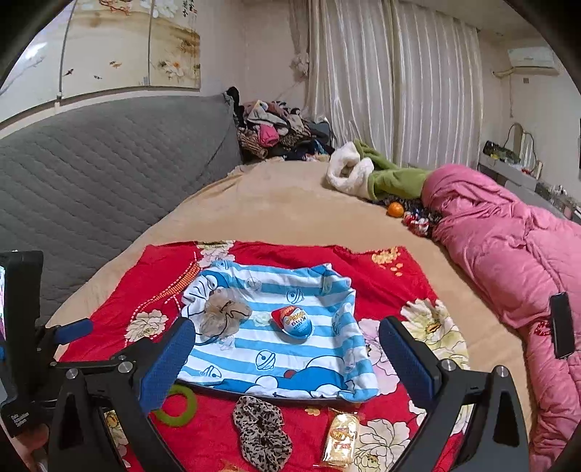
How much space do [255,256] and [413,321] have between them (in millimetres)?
400

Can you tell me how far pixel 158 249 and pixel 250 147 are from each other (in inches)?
50.67

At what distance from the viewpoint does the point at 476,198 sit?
53.0 centimetres

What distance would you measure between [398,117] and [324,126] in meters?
0.86

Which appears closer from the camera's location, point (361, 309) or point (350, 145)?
point (361, 309)

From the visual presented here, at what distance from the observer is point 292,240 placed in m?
0.65

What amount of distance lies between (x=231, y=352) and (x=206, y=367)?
5.5 centimetres

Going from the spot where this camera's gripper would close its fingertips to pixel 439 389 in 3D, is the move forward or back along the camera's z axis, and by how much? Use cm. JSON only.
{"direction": "back", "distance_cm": 7.5}

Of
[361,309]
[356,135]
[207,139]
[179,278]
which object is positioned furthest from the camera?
[356,135]

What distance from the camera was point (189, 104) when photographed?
1048 mm

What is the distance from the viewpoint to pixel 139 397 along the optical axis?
0.05m

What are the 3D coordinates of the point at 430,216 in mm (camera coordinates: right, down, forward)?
(480, -126, 637)

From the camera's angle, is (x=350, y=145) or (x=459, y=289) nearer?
(x=459, y=289)

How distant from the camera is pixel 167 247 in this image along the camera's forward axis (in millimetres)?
627

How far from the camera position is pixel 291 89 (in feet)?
6.72

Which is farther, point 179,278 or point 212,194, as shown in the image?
point 212,194

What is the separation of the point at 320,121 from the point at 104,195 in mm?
2250

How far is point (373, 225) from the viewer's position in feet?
2.39

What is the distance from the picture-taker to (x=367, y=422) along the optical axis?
23.9cm

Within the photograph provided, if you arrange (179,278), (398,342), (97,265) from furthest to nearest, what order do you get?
(97,265) → (179,278) → (398,342)

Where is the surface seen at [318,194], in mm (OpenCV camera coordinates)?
(134, -268, 969)

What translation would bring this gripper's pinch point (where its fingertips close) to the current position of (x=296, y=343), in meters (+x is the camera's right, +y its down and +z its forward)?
(0.012, 0.117, 0.235)

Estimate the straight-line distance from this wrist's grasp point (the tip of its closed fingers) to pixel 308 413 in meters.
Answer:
0.23

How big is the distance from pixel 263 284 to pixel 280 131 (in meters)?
1.62

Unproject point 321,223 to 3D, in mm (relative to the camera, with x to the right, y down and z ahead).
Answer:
(109, -102, 739)

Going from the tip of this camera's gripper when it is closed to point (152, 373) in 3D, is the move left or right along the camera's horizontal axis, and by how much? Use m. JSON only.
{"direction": "left", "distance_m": 0.052}

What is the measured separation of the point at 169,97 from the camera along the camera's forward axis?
940mm
